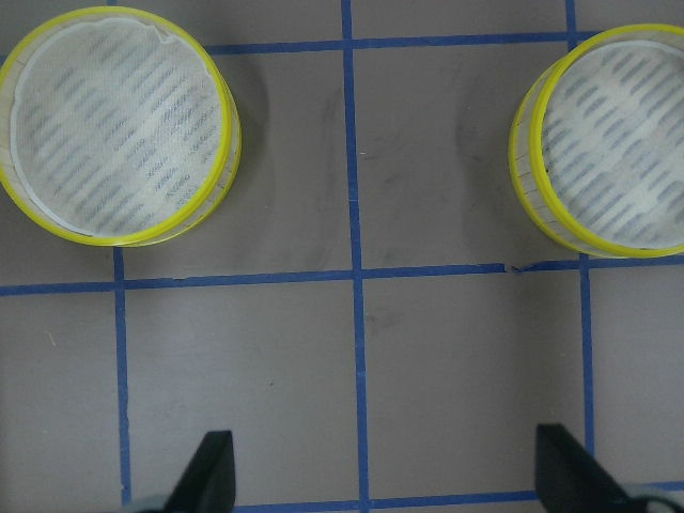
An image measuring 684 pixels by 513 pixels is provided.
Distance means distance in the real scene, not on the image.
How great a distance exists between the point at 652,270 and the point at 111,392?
1.894 ft

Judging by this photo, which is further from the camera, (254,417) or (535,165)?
(254,417)

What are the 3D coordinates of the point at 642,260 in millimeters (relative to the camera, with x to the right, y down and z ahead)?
(311, 7, 521)

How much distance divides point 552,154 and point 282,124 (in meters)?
0.274

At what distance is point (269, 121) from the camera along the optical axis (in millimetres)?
507

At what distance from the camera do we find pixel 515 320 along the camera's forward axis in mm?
514

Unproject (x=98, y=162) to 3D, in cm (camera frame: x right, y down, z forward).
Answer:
(-24.0, -8.7, 47.4)

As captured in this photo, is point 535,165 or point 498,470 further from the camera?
point 498,470

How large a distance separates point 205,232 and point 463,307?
0.276 meters

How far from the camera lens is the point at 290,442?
50.8 cm

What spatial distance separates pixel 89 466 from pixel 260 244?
0.943ft

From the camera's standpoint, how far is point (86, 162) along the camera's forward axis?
18.67 inches

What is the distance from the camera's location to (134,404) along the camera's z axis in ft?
1.656

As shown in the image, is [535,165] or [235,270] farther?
[235,270]

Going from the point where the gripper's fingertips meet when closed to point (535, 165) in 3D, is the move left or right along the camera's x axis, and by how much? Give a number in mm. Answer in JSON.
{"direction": "right", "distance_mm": 163}

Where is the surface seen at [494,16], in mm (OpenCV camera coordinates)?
(152, -247, 514)

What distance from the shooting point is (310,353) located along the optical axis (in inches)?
20.02

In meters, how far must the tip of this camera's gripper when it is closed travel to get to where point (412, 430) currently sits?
0.376

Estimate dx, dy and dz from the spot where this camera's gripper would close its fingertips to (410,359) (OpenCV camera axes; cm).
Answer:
(5.4, 5.0, 35.1)

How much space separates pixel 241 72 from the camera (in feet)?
1.659

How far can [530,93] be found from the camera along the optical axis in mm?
495

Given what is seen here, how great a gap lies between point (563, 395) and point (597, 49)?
35.4 centimetres

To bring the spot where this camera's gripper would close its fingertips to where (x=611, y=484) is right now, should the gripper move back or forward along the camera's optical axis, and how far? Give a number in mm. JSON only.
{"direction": "back", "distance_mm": 47}

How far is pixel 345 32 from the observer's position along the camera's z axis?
50.8 cm

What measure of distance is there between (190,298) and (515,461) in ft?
1.233
